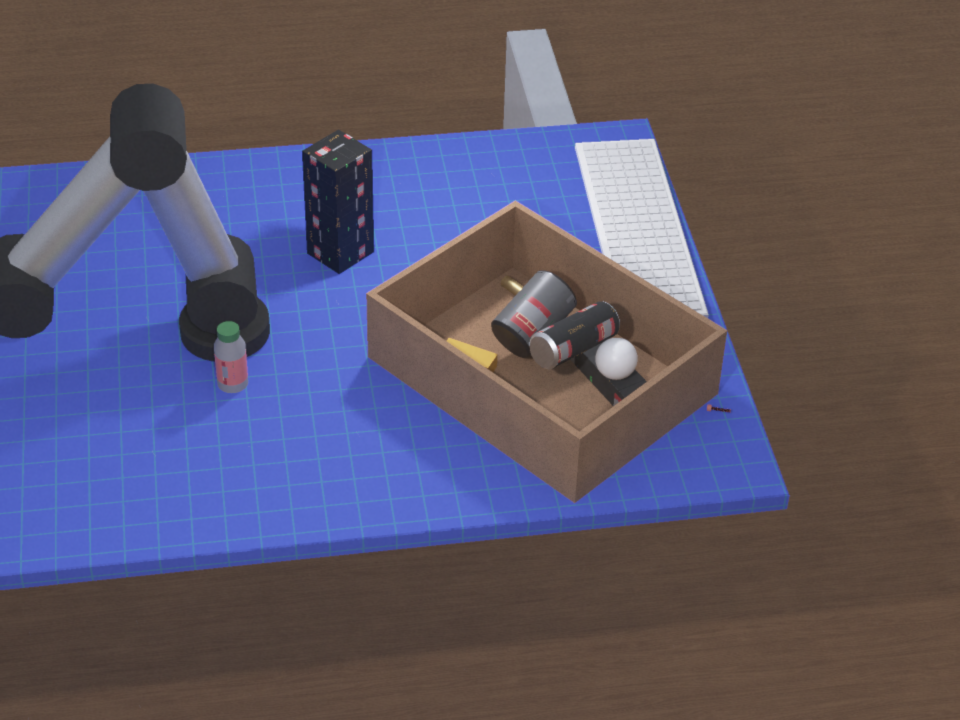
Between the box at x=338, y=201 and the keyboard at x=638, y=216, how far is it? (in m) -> ~0.49 meters
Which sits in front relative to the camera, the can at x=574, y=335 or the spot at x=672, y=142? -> the can at x=574, y=335
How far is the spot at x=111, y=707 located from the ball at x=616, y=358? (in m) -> ~1.31 meters
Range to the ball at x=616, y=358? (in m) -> ~2.64 meters
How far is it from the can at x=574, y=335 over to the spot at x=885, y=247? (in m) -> ~2.01 meters
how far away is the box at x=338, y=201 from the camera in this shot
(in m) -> ~2.80 meters
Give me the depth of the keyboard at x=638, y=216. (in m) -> ~2.99 meters
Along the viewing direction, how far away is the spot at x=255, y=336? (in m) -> ~2.74 meters
